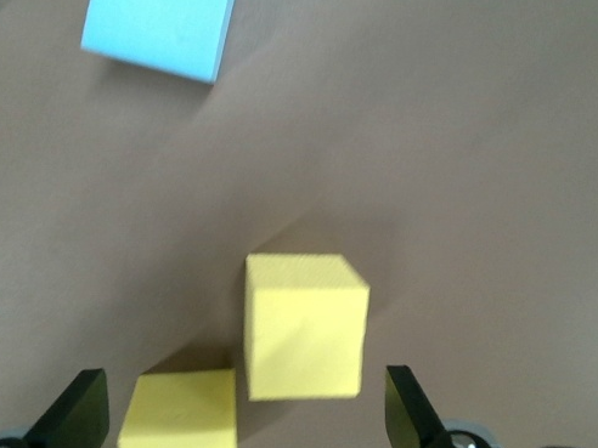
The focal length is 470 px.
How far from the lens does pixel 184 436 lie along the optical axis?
0.255m

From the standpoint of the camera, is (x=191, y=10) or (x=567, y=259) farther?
(x=567, y=259)

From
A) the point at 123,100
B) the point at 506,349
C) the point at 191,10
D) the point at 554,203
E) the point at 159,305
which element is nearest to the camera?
the point at 191,10

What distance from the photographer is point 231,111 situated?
27.2 cm

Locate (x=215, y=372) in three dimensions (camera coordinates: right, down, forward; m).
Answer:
(-0.055, 0.098, 0.312)

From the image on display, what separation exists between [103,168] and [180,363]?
13.5 cm

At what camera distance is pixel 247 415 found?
0.326 metres

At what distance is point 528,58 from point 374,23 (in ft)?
0.327

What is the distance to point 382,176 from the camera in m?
0.296

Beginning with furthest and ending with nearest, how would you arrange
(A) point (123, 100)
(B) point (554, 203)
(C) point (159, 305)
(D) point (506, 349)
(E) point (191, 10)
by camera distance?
(D) point (506, 349) > (B) point (554, 203) > (C) point (159, 305) > (A) point (123, 100) > (E) point (191, 10)

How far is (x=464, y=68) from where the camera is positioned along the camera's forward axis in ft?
0.938

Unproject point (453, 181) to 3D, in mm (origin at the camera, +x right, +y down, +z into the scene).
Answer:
(99, -27, 304)

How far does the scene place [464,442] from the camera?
106mm

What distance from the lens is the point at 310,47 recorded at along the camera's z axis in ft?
0.884

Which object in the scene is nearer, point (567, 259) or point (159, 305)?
point (159, 305)

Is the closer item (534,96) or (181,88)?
(181,88)

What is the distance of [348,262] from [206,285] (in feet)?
0.302

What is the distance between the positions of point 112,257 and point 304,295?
0.124m

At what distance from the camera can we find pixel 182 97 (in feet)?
0.873

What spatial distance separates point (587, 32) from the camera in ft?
0.957

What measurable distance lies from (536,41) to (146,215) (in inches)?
10.27

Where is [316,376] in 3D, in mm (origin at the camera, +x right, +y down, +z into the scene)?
(9, 82, 255)

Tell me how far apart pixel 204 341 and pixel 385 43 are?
21.8 centimetres
